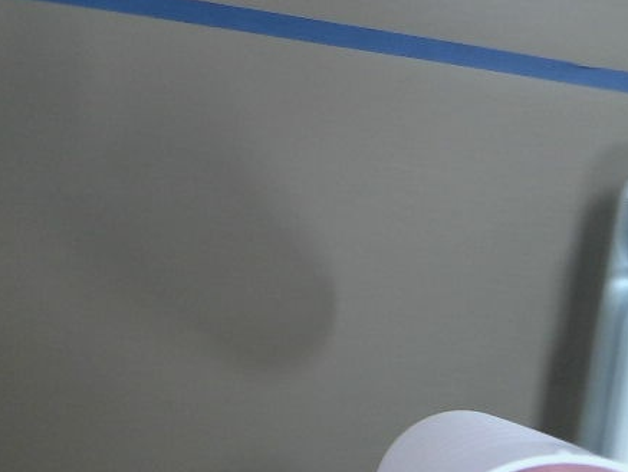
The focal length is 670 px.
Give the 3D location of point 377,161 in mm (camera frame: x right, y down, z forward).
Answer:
(29, -34, 303)

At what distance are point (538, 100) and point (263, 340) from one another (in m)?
0.170

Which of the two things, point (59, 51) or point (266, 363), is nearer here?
point (59, 51)

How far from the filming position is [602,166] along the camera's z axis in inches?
12.65

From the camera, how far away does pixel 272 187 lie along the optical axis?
0.970 feet

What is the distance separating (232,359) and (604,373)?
170mm

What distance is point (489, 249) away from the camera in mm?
314

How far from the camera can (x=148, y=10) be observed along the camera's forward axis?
28.2 cm

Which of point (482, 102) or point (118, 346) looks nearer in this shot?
point (118, 346)

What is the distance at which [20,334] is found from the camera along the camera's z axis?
28.2 centimetres

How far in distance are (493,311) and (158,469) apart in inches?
6.65

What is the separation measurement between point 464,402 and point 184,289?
142 mm

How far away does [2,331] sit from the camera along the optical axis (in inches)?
11.05

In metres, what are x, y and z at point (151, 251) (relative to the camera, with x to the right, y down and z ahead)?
(-0.069, 0.007, 0.289)

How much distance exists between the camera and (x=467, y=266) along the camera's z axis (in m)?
0.313

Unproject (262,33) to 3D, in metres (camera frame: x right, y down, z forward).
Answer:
(-0.022, -0.087, 0.291)

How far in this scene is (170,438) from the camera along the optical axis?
0.295 meters

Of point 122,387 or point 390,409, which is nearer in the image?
point 122,387

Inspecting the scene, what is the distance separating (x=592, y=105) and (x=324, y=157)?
0.134 meters

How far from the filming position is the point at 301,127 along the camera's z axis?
29.6 centimetres

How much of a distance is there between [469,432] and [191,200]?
0.500 feet
